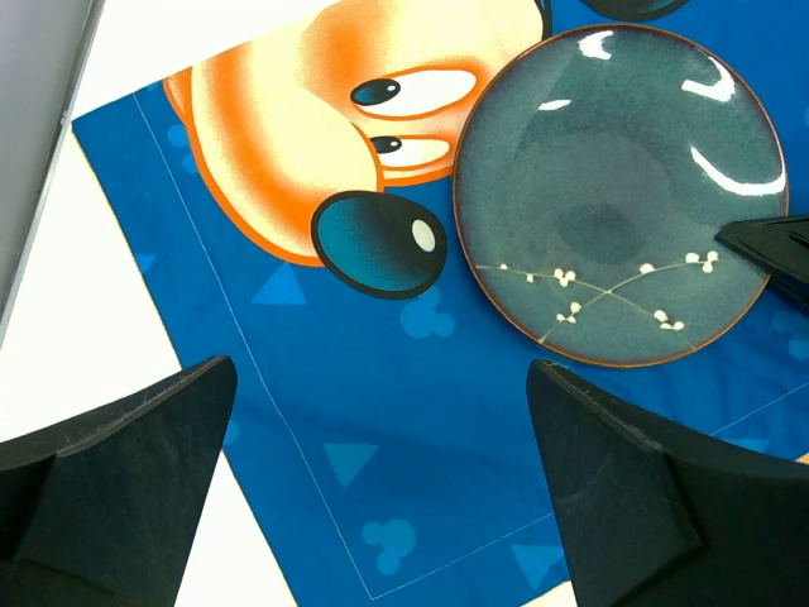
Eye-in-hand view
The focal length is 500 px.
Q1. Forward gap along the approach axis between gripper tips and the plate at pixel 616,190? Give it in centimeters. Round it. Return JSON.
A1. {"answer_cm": 19}

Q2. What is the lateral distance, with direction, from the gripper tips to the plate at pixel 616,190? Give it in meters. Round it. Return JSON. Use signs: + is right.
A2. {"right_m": 0.15}

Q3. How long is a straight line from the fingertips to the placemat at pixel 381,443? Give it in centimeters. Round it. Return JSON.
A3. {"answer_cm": 18}

